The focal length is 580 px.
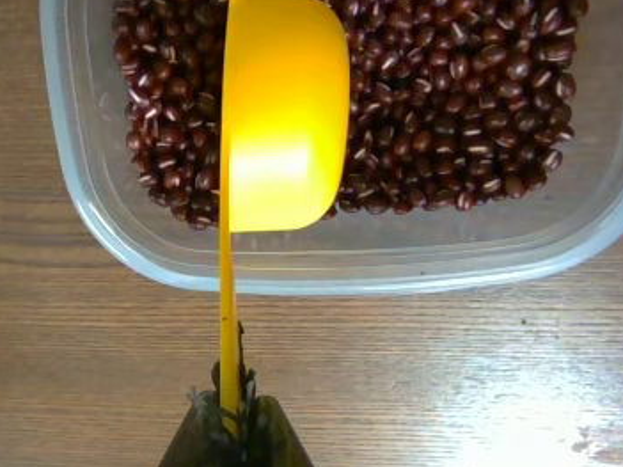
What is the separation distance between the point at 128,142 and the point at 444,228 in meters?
0.104

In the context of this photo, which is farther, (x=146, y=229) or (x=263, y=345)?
(x=263, y=345)

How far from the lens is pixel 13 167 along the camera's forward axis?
228mm

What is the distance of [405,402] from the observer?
25.4 cm

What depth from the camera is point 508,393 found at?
252 millimetres

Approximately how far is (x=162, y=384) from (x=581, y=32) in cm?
20.7

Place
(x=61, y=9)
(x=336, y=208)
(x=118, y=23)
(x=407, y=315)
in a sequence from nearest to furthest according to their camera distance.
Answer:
(x=61, y=9) → (x=118, y=23) → (x=336, y=208) → (x=407, y=315)

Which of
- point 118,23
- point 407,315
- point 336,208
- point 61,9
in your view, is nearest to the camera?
point 61,9

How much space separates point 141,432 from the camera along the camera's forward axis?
10.28 inches

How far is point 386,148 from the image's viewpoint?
19.4 cm

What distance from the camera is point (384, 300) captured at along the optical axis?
0.241 metres

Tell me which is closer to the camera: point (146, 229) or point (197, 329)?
point (146, 229)

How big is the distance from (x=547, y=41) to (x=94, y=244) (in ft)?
0.599

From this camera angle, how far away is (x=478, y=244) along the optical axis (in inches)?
6.49

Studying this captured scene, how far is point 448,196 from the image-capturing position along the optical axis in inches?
7.44

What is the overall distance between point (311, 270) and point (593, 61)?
9.9cm

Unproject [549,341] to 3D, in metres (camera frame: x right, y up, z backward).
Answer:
(0.095, -0.043, -0.245)

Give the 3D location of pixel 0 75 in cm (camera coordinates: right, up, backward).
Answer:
(-12.5, 6.4, -21.8)

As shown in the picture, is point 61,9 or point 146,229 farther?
point 146,229

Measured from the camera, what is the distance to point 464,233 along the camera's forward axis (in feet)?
0.605

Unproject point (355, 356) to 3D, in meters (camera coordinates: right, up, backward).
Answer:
(0.018, -0.051, -0.248)

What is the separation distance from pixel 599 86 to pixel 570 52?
1.3cm

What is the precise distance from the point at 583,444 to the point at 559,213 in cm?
13.7
